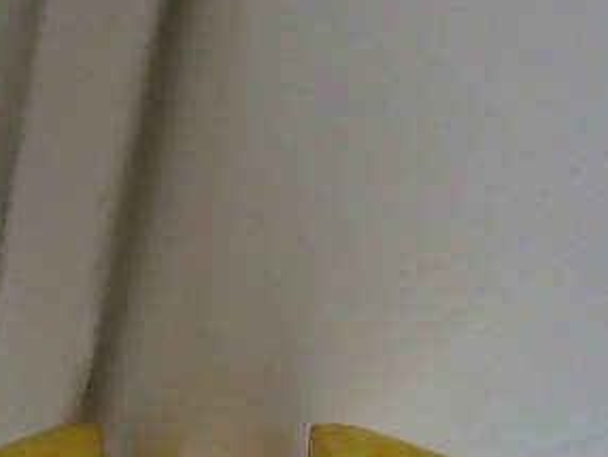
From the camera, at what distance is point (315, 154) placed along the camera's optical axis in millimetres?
123

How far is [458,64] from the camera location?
0.13 metres

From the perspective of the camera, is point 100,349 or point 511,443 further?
point 511,443

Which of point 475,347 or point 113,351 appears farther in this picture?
point 475,347

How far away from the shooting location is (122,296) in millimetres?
119

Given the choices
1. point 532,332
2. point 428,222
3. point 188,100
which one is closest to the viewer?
point 188,100

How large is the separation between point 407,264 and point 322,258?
1.9cm

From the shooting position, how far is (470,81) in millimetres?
136

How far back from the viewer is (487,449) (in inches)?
6.92

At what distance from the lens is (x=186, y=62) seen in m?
0.11

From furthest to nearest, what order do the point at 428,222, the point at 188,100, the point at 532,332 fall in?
the point at 532,332 > the point at 428,222 > the point at 188,100

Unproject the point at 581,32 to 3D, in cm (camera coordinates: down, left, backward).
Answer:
(-3.4, -4.7, -14.8)

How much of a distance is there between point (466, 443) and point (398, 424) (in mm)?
22

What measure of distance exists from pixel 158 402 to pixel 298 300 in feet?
0.09

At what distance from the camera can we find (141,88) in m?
0.11

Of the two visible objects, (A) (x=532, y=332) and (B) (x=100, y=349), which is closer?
(B) (x=100, y=349)

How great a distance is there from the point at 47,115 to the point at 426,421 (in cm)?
9.2

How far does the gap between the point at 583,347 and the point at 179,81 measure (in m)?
0.11

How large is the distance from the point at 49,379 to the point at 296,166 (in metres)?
0.05

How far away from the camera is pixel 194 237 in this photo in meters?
0.12

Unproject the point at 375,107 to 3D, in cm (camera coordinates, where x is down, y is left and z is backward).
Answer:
(-1.8, -1.0, -12.7)

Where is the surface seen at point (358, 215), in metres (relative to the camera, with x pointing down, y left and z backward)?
(-0.002, -0.008, -0.132)

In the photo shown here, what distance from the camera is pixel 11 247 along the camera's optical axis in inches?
4.47
